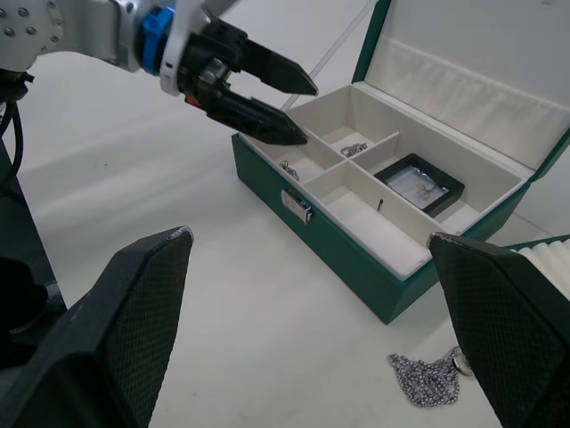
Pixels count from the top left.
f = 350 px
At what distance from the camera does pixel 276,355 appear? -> About 9.9 inches from the camera.
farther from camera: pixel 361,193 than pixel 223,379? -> Yep
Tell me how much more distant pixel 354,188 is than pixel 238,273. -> 2.0 inches, approximately.
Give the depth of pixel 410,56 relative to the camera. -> 14.3 inches or so.
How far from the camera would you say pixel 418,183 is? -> Maybe 13.7 inches.
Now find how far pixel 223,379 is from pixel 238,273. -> Around 3.4 inches, point to point.
